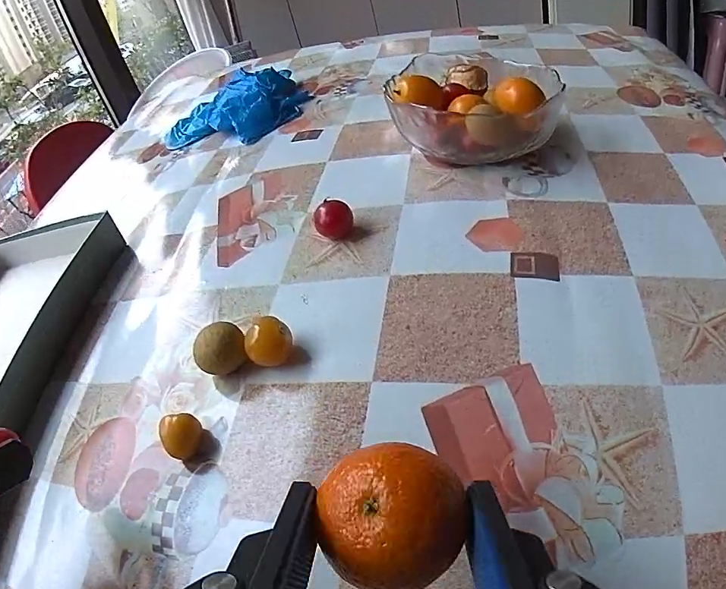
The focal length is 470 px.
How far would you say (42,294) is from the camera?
32.7cm

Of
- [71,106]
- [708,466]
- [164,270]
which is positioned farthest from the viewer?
[71,106]

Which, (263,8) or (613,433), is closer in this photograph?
(613,433)

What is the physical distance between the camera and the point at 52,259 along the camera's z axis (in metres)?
0.364

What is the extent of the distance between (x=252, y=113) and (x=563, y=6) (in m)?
1.297

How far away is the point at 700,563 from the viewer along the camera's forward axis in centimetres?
11.1

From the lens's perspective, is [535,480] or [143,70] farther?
[143,70]

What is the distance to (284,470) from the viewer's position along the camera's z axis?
177 mm

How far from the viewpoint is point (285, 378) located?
0.212 meters

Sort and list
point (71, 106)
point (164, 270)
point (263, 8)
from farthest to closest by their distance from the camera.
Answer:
point (71, 106)
point (263, 8)
point (164, 270)

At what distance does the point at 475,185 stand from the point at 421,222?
0.049m

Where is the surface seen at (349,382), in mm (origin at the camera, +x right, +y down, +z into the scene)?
(-6, 38, 201)

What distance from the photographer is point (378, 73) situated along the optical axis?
1.567 ft

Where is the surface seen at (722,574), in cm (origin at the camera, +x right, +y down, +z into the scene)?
(12.8, 9.2, 10.5)

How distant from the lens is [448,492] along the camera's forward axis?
0.313 feet

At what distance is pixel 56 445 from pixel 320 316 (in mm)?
172

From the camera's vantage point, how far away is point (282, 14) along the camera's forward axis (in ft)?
4.750

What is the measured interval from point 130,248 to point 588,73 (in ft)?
1.476

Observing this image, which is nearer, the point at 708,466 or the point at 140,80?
the point at 708,466

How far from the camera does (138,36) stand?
1366 millimetres

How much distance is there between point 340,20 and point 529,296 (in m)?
1.594

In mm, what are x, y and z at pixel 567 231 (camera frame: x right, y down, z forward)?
(112, -39, 241)

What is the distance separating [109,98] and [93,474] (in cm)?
143.0
